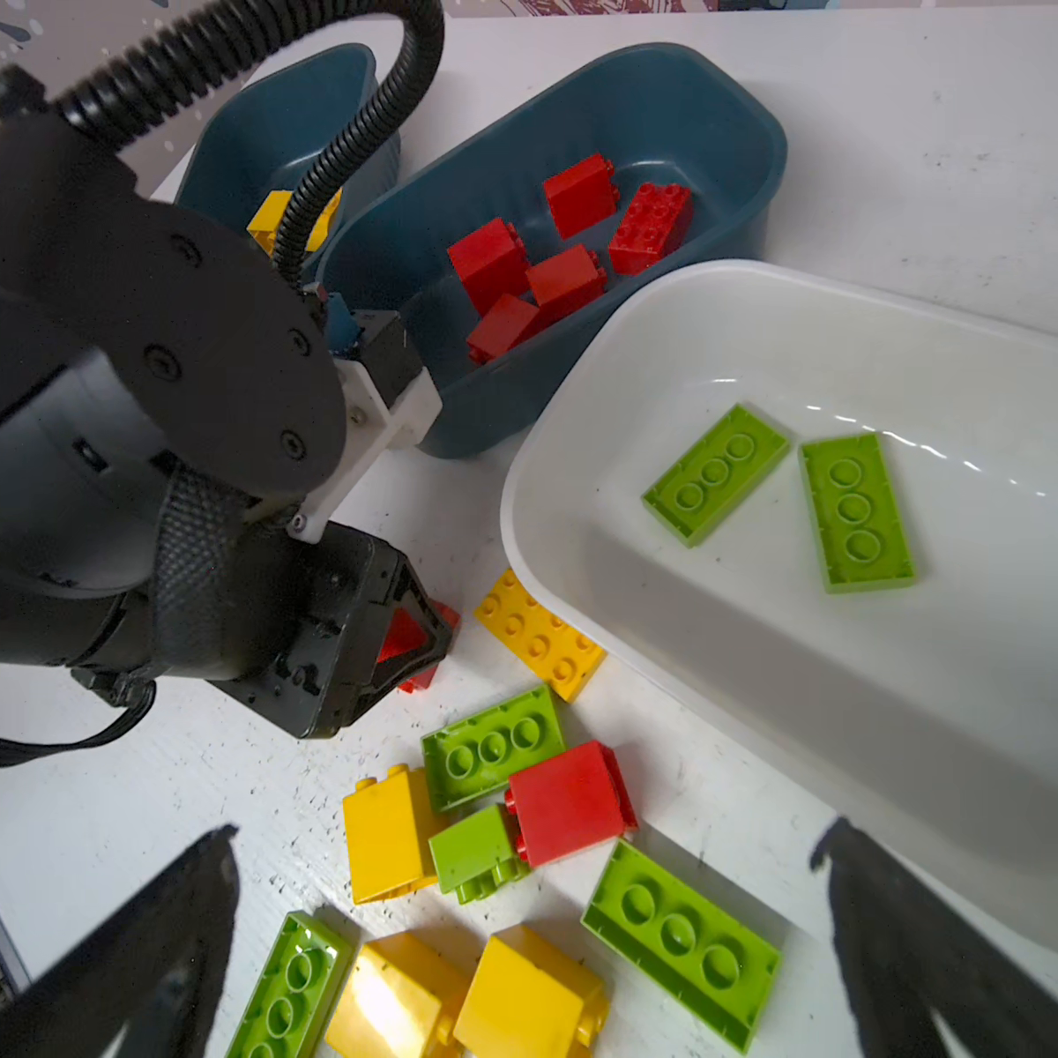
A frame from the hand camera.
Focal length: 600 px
Width of the red plastic brick @ [569, 802] greater than 3.2 centimetres?
yes

When you look at this photo, can you tell me which of the two, the green lego @ [651, 916] or the yellow lego @ [533, 633], is positioned farther away from the camera that took it? Tell me briefly.
Probably the yellow lego.

